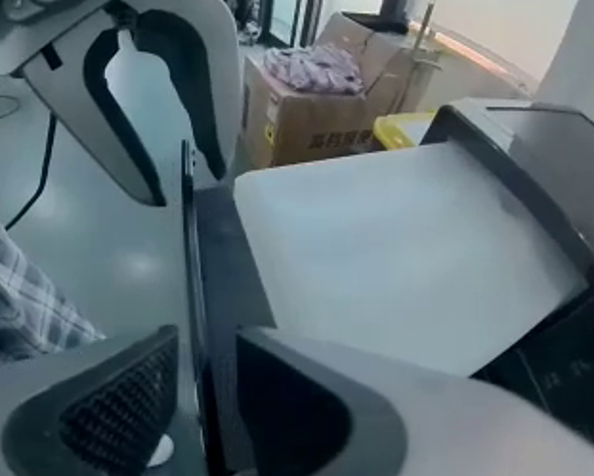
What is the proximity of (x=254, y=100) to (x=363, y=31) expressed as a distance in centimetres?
58.0

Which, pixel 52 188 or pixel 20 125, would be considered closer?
pixel 52 188

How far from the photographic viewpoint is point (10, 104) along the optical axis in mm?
1272

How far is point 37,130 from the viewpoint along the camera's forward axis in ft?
4.016

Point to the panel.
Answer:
(203, 287)

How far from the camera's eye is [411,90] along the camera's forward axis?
43.32 inches

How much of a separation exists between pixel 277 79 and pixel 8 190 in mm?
1468

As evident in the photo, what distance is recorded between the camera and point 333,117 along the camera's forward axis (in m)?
1.135

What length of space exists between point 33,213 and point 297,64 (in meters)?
1.387

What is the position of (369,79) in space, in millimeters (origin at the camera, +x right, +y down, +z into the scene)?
(327, -632, 1108)

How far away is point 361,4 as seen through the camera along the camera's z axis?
1585 mm

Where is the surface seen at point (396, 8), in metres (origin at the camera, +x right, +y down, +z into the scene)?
(0.636, -1.222, 1.345)

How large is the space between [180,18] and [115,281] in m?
1.087

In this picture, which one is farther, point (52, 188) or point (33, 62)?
point (52, 188)

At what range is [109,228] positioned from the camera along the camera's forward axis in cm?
105.8

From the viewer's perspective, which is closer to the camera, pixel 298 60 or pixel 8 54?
pixel 8 54

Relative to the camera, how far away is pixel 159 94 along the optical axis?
1638mm

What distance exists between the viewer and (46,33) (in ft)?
0.234
